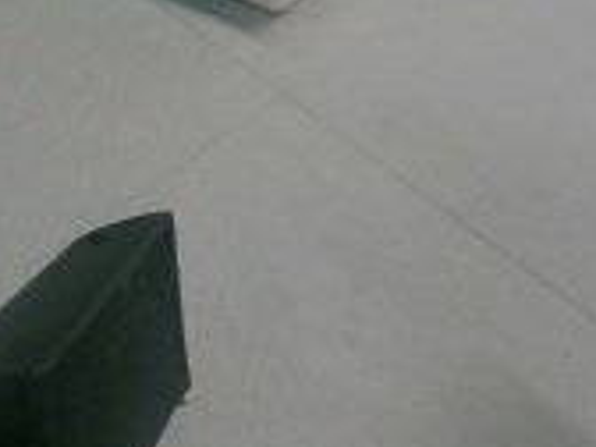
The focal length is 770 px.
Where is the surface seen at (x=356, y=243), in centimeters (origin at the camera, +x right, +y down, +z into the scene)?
(1.2, 0.4, 15.7)

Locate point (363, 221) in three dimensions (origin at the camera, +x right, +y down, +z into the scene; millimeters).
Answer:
(14, 0, 160)

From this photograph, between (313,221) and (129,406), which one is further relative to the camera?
(313,221)

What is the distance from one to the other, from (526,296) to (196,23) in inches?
4.38

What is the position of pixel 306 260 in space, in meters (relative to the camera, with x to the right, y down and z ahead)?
(0.002, 0.007, 0.156)

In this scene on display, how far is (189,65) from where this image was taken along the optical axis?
0.193 meters

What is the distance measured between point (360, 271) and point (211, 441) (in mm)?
43

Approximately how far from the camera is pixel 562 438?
12.9 cm

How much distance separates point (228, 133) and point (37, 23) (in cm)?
6.6

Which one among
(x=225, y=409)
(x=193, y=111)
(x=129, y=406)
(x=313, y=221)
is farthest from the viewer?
(x=193, y=111)

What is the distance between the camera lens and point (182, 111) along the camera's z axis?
18.4 cm

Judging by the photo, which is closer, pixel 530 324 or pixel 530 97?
pixel 530 324

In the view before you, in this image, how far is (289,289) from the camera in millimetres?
152

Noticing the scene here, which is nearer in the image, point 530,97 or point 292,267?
point 292,267

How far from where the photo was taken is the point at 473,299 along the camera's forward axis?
0.147 m

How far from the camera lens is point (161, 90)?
0.619 feet

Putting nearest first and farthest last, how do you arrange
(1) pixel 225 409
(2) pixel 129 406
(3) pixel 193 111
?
(2) pixel 129 406 < (1) pixel 225 409 < (3) pixel 193 111

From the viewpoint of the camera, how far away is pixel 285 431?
0.444ft

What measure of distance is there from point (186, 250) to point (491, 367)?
0.065m

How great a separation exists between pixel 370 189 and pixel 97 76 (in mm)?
75

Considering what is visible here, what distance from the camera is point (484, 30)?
193 mm

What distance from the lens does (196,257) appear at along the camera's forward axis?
6.25 inches
